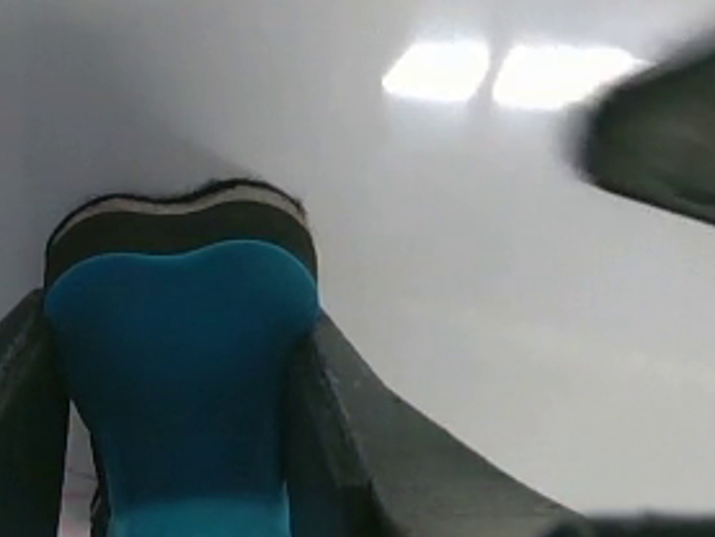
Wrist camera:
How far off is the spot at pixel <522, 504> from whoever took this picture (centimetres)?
About 7.9 cm

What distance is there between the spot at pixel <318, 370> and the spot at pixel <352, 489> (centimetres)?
About 3.3 cm

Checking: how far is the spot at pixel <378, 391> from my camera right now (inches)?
About 4.2 in

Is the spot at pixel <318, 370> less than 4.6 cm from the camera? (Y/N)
N

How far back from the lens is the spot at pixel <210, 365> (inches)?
About 5.2 in

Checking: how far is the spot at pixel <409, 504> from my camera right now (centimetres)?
About 7.8 cm

